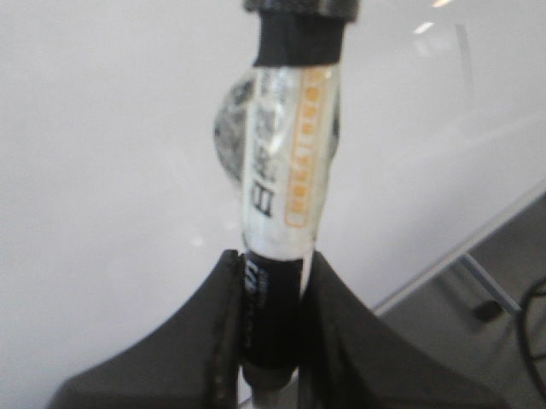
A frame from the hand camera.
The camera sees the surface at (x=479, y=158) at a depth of 0.42 m.
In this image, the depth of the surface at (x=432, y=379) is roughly 0.06 m.
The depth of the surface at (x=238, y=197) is 0.29 m.
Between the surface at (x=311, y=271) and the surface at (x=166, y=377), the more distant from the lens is the surface at (x=311, y=271).
